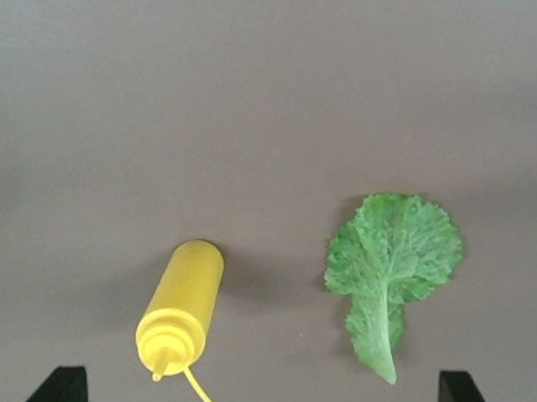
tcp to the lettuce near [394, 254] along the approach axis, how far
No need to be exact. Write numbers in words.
three hundred fifty-four millimetres
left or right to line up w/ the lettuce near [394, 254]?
right
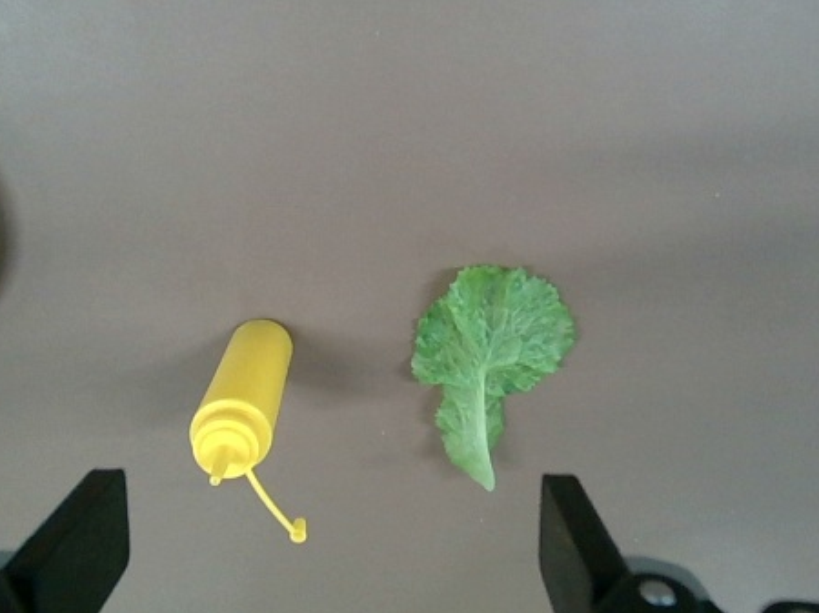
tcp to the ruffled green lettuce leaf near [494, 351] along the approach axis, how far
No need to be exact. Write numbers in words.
three hundred fifty-four millimetres
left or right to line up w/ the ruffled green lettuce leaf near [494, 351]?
right
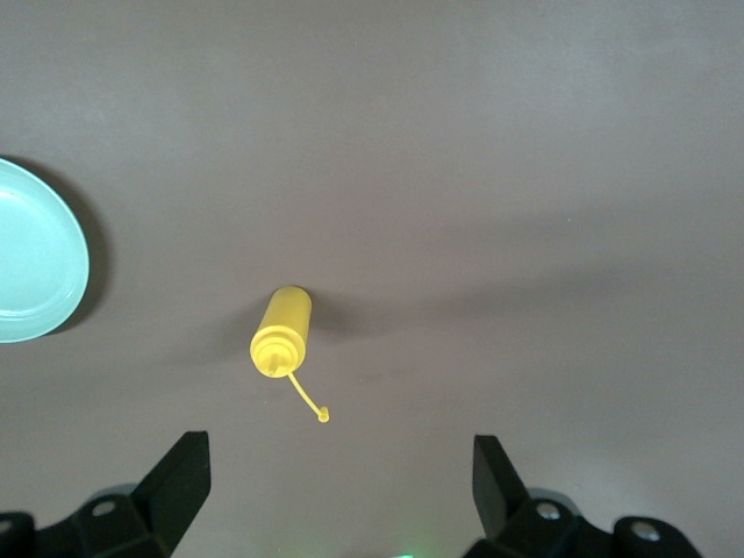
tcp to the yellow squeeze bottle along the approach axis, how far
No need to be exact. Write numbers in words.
two hundred forty millimetres
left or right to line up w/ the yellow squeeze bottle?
left
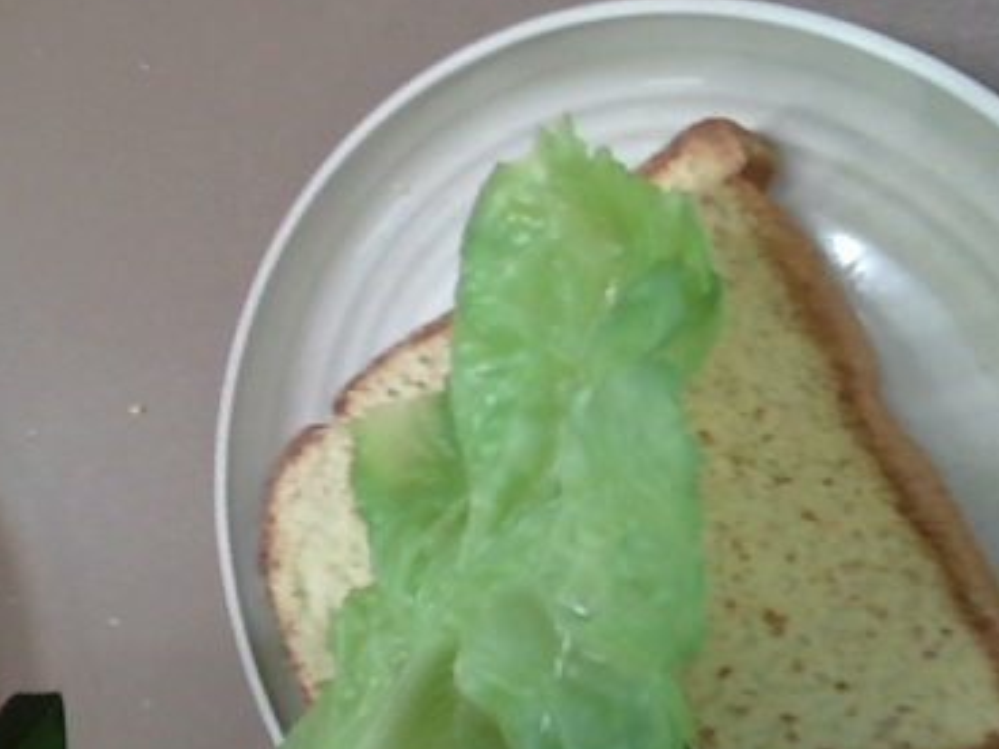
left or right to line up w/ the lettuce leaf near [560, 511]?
right
